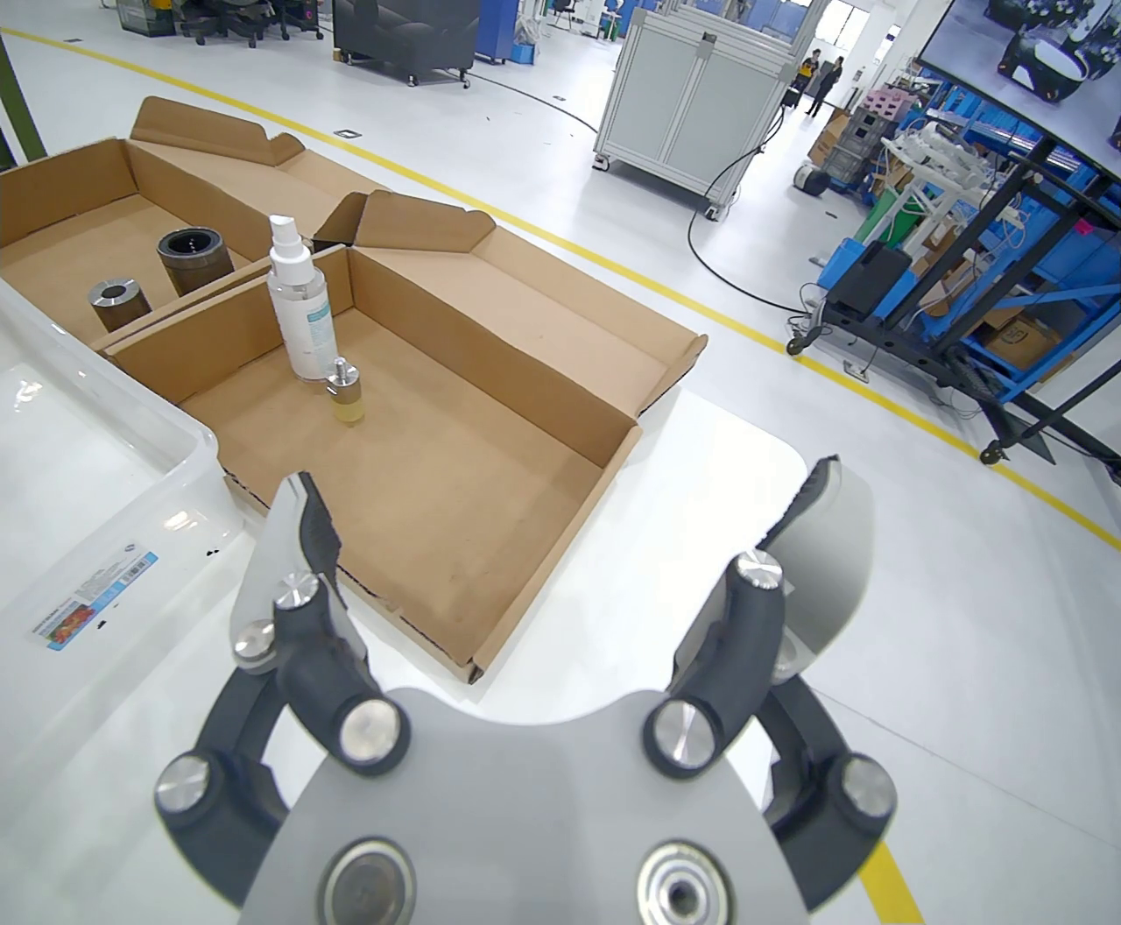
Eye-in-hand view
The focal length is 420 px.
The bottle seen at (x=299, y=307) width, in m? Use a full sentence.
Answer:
A gripper closing on the bottle seen at (x=299, y=307) needs an opening of about 0.041 meters.
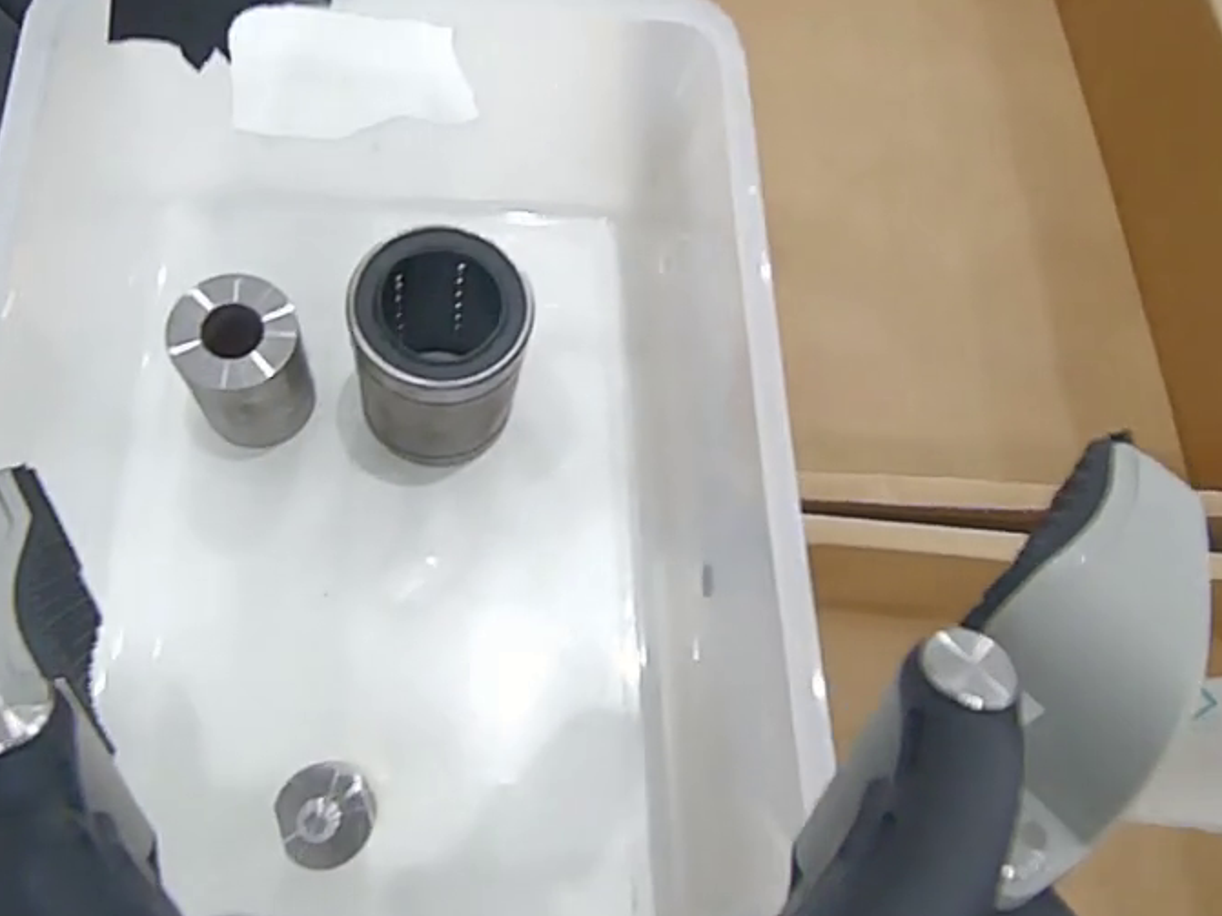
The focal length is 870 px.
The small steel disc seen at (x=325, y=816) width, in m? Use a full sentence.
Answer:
A gripper closing on the small steel disc seen at (x=325, y=816) needs an opening of about 0.023 meters.
